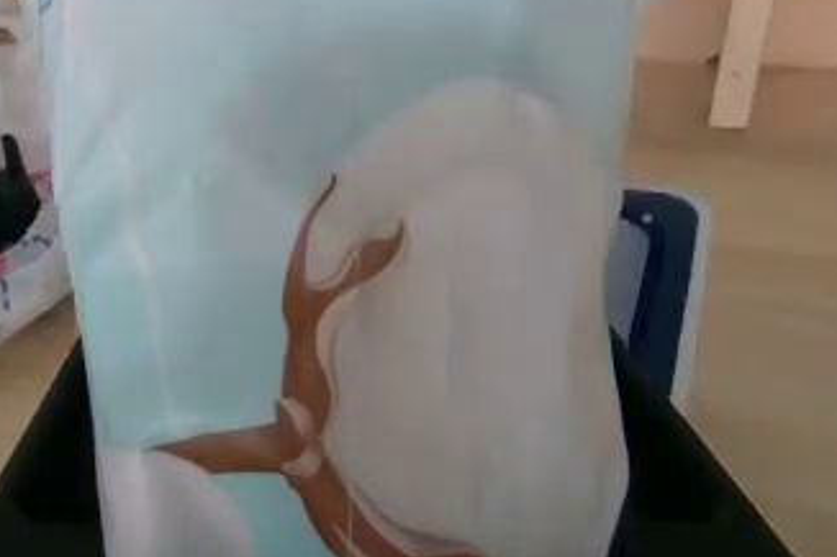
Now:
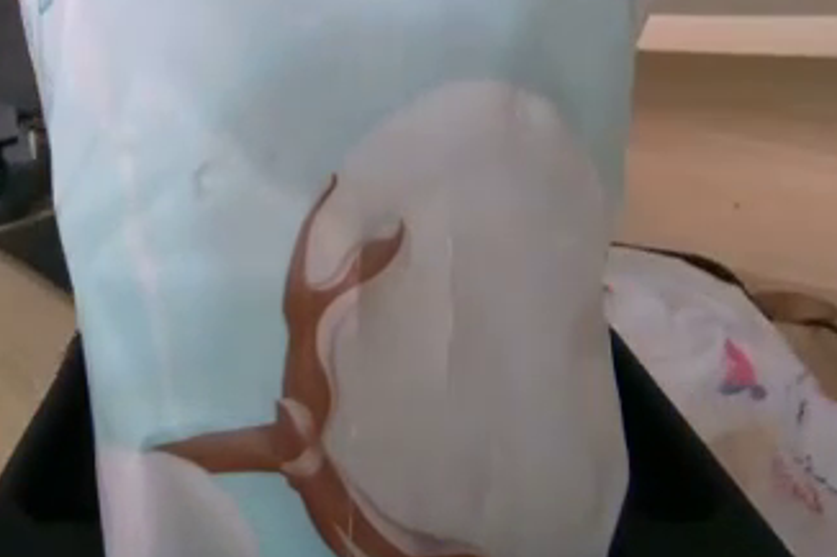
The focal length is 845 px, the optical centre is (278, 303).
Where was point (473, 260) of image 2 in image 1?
moved
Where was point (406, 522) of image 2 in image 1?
moved
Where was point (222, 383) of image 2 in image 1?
moved
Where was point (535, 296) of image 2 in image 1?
moved
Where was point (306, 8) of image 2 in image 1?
moved
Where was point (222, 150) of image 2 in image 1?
moved
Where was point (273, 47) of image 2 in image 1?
moved
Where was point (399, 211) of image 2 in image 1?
moved
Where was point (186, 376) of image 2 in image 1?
moved
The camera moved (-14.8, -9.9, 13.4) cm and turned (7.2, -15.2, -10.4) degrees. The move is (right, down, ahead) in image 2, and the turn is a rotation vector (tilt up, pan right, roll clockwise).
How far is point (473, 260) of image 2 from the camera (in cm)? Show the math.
Same point in image 1: it moved, so can't triangulate
Depth by eye ≈ 6.9 cm
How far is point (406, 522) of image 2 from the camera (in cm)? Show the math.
Same point in image 1: it moved, so can't triangulate
Depth by eye ≈ 7.0 cm
